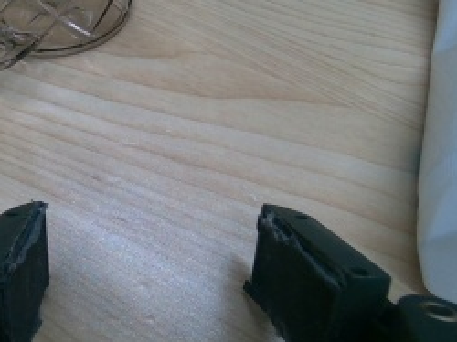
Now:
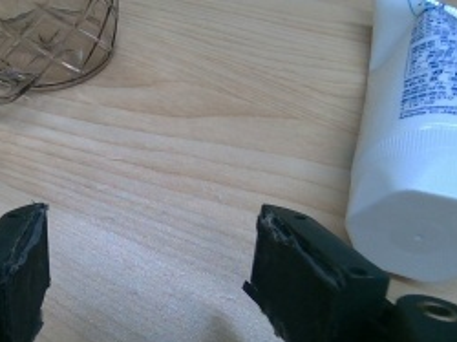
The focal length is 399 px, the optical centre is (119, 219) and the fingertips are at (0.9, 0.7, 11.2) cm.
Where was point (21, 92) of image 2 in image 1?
[18, 57]
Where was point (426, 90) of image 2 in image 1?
out of view
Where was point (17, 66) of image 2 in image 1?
[14, 25]
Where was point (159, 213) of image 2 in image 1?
[181, 215]
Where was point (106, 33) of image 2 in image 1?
out of view
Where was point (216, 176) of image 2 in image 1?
[250, 173]
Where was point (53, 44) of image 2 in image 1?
[59, 1]
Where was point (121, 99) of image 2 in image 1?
[138, 72]
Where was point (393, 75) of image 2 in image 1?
out of view
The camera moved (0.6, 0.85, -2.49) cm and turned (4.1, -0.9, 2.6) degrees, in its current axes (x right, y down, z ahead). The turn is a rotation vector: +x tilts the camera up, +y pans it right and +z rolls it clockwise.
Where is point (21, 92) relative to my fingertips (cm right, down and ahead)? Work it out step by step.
Match in image 1: (18, 57)
Lens distortion: small
With the camera's turn undone = (18, 57) rotated by (-4.1, 0.9, -2.6) degrees = (21, 94)
Shift in y = 94 - 92 = 2 px, too small to triangulate
Depth ≈ 16.8 cm
Right of the camera = (x - centre x) * depth / focal length = (21 - 119) * 16.8 / 399 = -4.1 cm
Down from the camera = (y - centre y) * depth / focal length = (92 - 219) * 16.8 / 399 = -5.3 cm
Offset = (right, down, depth) - fingertips = (-4.1, -5.3, 16.8) - (0.9, 0.7, 11.2) = (-5.0, -6.0, 5.6) cm
Between the fingers? no
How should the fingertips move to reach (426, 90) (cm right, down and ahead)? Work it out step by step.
Match in image 1: out of view, so can't triangulate
Depth ≈ 12.0 cm
Right of the camera = (x - centre x) * depth / focal length = (426 - 119) * 12.0 / 399 = 9.2 cm
Down from the camera = (y - centre y) * depth / focal length = (90 - 219) * 12.0 / 399 = -3.9 cm
Offset = (right, down, depth) - fingertips = (9.2, -3.9, 12.0) - (0.9, 0.7, 11.2) = (8.3, -4.6, 0.8) cm
Between the fingers? no
